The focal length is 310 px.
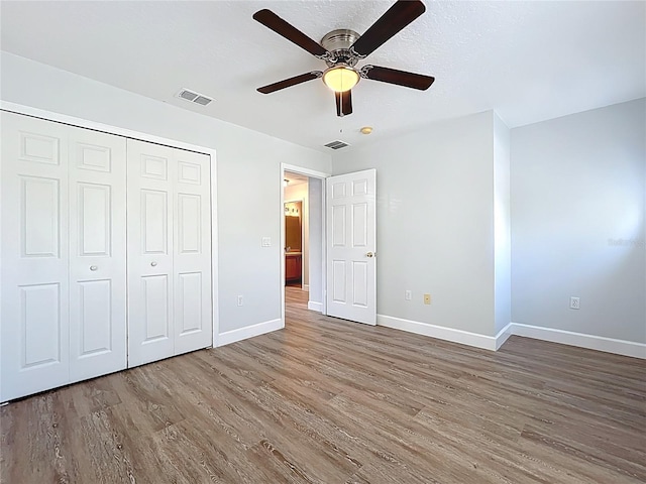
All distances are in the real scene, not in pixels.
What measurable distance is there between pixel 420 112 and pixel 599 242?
230 cm

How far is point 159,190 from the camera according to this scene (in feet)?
9.63

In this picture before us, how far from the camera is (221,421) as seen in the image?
1.94 m

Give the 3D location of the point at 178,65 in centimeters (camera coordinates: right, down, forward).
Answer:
(-109, -133, 231)

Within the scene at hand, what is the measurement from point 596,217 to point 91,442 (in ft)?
15.2

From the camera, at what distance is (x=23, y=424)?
1.91 m

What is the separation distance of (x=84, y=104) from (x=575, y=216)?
482 centimetres

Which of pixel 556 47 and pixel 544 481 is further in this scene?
pixel 556 47

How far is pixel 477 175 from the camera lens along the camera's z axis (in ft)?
10.8

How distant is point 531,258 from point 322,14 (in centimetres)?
340

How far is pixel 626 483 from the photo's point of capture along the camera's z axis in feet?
4.73

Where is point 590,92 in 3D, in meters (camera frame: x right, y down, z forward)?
(2.44, -1.36, 2.79)

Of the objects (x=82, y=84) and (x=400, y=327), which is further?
(x=400, y=327)

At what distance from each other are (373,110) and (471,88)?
89 cm

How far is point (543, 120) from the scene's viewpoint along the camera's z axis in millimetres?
3461

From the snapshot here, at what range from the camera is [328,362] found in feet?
9.50

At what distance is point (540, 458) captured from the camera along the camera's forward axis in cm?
161

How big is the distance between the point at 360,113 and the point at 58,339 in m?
3.32

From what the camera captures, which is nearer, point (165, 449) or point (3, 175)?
point (165, 449)

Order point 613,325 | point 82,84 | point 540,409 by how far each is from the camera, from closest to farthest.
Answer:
point 540,409 < point 82,84 < point 613,325

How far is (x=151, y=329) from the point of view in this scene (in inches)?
114

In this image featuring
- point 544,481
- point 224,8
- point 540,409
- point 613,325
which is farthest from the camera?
point 613,325

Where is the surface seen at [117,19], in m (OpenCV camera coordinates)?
(-1.23, -1.33, 1.83)
